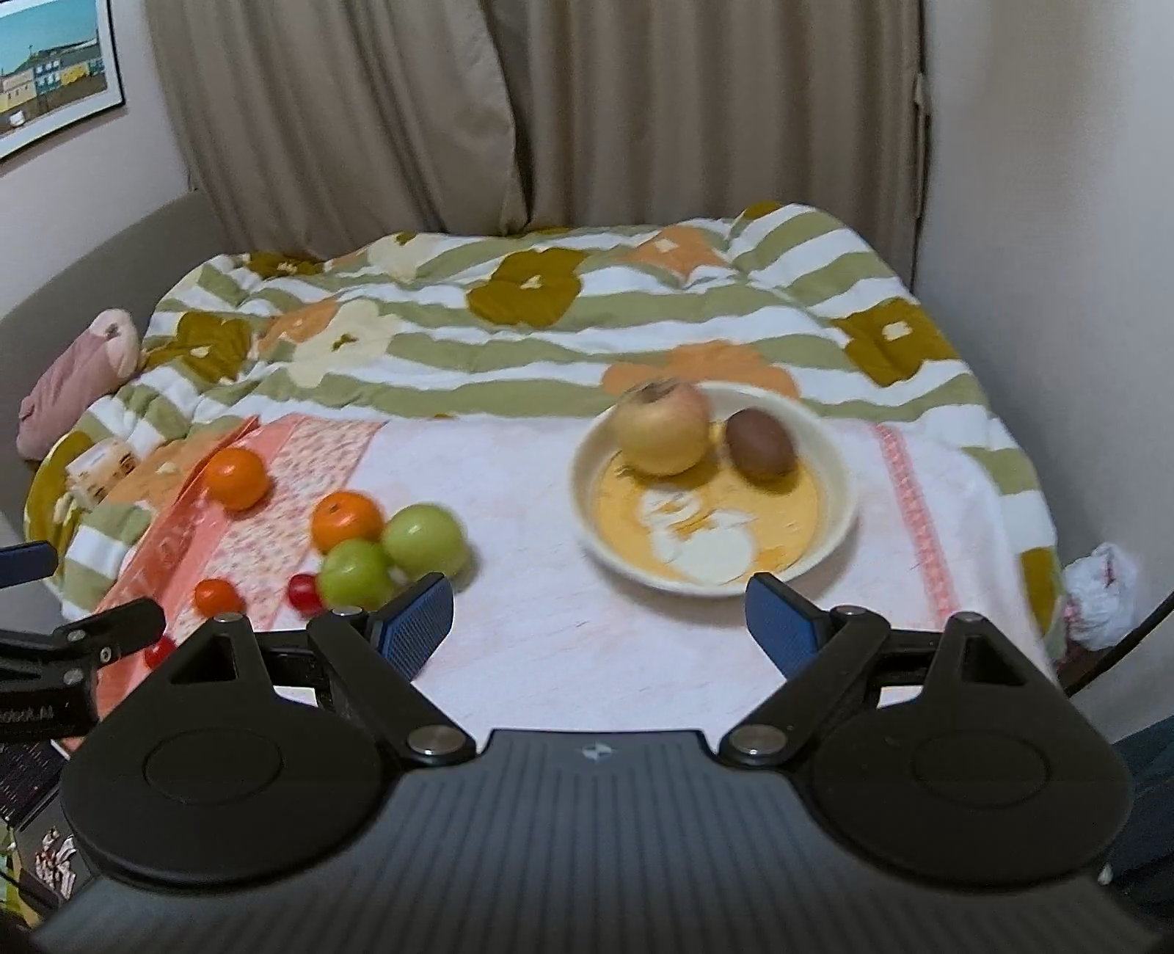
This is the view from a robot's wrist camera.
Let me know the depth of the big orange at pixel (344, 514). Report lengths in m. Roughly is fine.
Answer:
It's about 0.36 meters away.
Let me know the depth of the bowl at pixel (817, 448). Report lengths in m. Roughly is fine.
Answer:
It's about 0.39 meters away.
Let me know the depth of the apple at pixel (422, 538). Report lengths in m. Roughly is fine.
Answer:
It's about 0.33 meters away.
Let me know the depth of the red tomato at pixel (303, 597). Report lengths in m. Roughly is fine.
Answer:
It's about 0.33 meters away.
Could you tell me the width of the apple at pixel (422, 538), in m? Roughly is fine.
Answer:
The apple at pixel (422, 538): about 0.06 meters.
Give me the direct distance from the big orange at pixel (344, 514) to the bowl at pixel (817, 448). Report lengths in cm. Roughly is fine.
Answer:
About 35 centimeters apart.
